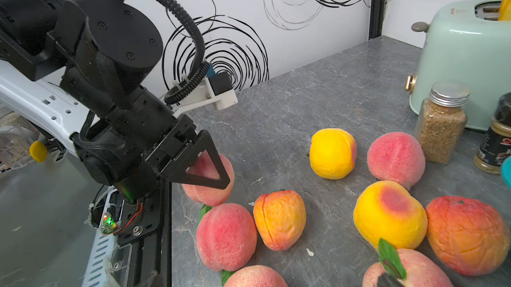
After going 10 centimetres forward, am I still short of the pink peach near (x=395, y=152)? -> yes
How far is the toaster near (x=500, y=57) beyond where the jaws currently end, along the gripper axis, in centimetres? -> Looks like 24.9 centimetres.
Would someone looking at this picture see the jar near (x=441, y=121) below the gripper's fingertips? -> No.
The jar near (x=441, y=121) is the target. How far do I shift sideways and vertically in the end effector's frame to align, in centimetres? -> The in-plane displacement from the gripper axis to the jar near (x=441, y=121) amounts to 23.4 centimetres to the right and 3.0 centimetres down.
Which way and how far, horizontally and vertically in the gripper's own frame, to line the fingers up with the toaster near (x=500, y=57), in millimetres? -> The in-plane displacement from the gripper axis to the toaster near (x=500, y=57) amounts to 308 millimetres to the right and 45 millimetres up.
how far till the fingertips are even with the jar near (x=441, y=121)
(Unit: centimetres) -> Roughly 21.9 centimetres.
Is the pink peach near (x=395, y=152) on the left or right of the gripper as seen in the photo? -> From what I can see, right.
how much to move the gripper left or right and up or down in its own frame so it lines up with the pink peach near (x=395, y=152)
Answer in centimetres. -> Move 16.8 centimetres to the right and 6.3 centimetres down.
